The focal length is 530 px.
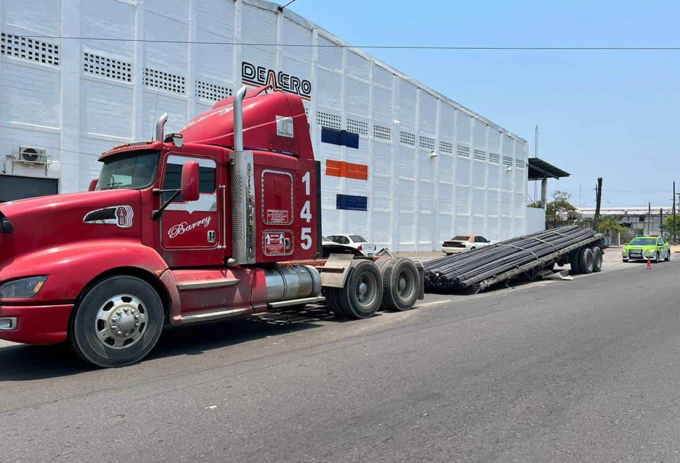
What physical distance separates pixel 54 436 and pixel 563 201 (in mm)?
66325

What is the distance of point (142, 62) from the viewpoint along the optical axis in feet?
66.9

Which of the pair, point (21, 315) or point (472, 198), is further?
point (472, 198)

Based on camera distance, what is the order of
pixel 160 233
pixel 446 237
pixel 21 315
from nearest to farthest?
1. pixel 21 315
2. pixel 160 233
3. pixel 446 237

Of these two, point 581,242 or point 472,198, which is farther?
point 472,198

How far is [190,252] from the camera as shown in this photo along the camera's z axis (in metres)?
7.11

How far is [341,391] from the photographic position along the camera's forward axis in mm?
5086

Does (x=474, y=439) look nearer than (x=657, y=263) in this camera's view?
Yes

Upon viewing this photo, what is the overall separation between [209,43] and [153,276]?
61.8 feet

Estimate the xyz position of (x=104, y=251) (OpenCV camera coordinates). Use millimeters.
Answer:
(-2631, 229, 5941)

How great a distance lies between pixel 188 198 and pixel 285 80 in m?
20.7

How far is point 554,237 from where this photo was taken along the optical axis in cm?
1917

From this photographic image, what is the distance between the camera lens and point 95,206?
244 inches

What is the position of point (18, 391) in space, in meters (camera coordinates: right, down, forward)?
(-3.12, 1.55, 5.16)

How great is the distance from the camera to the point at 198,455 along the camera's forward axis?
11.8ft

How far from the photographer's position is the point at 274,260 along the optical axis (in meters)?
8.17

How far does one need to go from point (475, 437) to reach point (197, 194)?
4.30 meters

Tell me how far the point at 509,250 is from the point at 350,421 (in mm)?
13336

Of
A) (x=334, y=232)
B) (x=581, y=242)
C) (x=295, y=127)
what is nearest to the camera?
(x=295, y=127)

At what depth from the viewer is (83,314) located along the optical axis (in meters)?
5.70

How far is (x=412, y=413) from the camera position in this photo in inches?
176

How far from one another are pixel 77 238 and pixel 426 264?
442 inches

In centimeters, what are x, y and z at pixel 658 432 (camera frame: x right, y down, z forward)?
(250, 158, 416)
